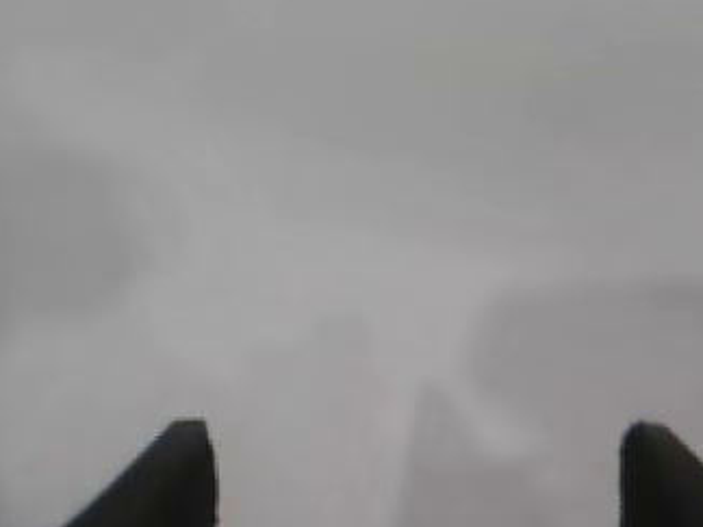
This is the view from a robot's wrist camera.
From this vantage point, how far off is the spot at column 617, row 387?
The spot at column 617, row 387 is at a depth of 24.8 cm.
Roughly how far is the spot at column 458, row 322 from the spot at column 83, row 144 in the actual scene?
The segment joining the spot at column 458, row 322 and the spot at column 83, row 144 has a length of 11.6 cm.
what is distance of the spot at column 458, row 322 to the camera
The camera's distance to the spot at column 458, row 322 comes out to 26.2 cm.
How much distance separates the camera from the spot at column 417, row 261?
From where the picture was taken, the spot at column 417, row 261 is about 26.9 cm away.
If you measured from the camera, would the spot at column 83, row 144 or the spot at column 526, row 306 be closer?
Checking the spot at column 83, row 144 against the spot at column 526, row 306, the one with less depth is the spot at column 526, row 306.
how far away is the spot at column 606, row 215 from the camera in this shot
From the viewpoint of this photo, the spot at column 606, row 215 is 25.6 cm away.
